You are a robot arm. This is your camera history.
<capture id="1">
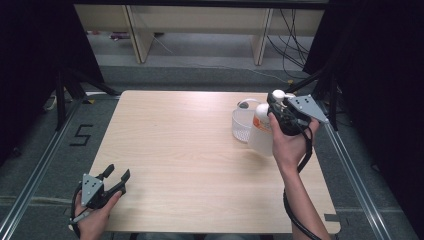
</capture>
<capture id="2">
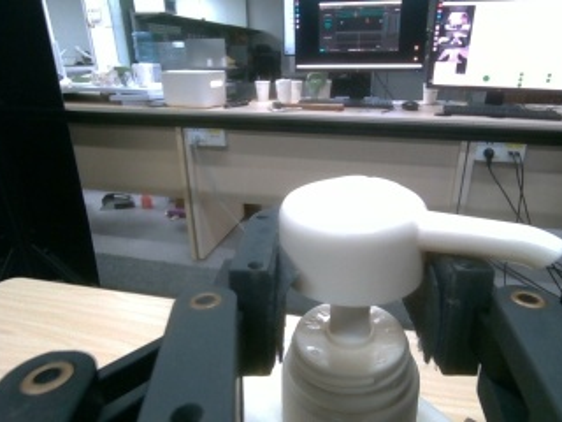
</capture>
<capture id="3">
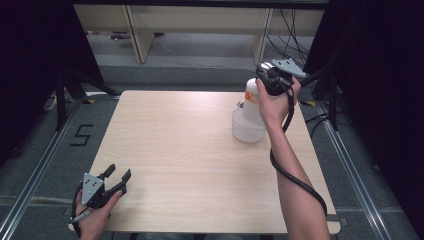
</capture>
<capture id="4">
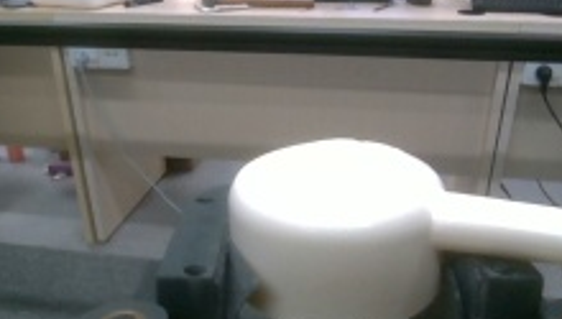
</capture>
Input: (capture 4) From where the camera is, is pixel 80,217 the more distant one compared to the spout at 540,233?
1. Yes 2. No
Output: 1
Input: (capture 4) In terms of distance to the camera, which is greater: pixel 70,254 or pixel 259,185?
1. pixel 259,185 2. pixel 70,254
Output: 2
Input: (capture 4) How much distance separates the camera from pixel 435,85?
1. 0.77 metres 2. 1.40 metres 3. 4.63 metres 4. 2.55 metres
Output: 2
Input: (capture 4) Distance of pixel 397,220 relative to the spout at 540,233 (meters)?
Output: 0.02 metres.
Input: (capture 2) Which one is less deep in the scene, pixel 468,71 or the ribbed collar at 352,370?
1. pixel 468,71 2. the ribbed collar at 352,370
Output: 2
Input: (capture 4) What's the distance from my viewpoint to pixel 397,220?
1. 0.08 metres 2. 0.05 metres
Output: 1
